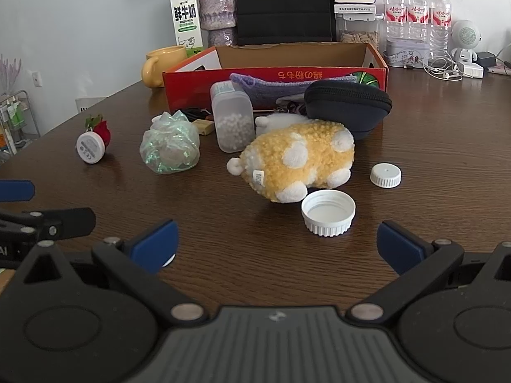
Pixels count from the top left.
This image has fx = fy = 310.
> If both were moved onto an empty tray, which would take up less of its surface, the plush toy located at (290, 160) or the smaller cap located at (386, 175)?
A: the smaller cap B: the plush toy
A
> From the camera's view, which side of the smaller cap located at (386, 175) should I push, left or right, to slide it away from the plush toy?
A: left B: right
A
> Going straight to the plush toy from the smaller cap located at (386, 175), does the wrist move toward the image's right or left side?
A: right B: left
B
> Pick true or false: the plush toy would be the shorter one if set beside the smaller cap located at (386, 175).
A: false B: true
A
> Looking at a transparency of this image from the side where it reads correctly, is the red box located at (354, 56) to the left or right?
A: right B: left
A
